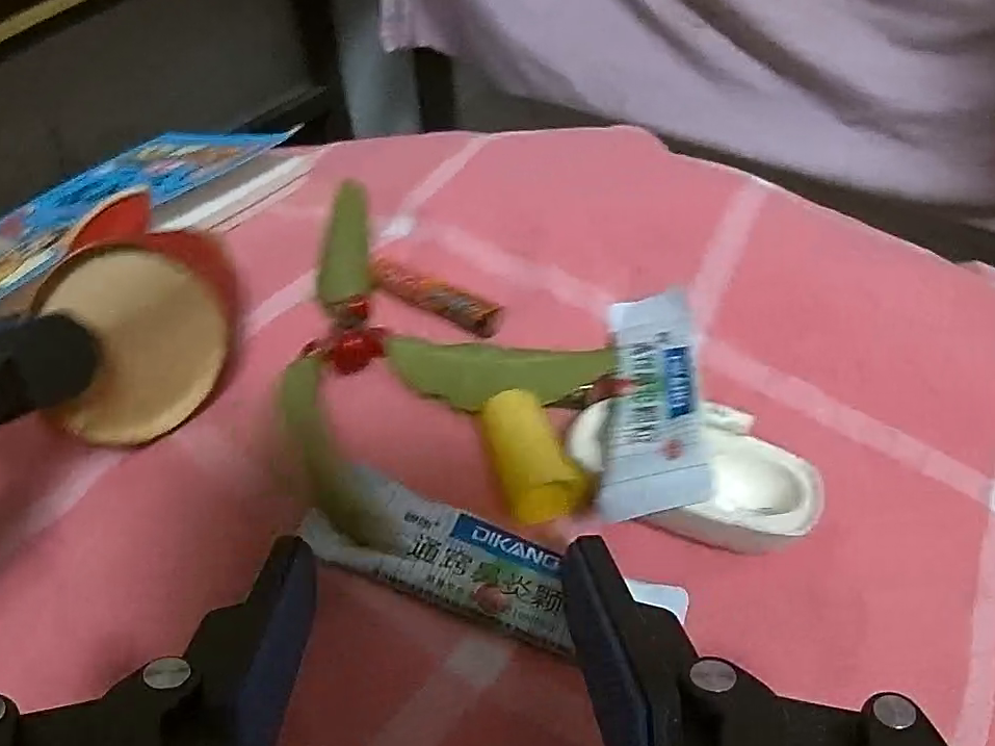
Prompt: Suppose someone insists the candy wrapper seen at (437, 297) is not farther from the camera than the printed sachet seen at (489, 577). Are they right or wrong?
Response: Wrong.

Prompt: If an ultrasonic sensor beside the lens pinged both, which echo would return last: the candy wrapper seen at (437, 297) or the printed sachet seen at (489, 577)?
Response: The candy wrapper.

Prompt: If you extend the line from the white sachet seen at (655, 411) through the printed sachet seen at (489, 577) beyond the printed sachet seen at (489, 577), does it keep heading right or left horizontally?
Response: Left.

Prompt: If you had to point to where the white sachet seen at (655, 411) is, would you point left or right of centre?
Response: Right.

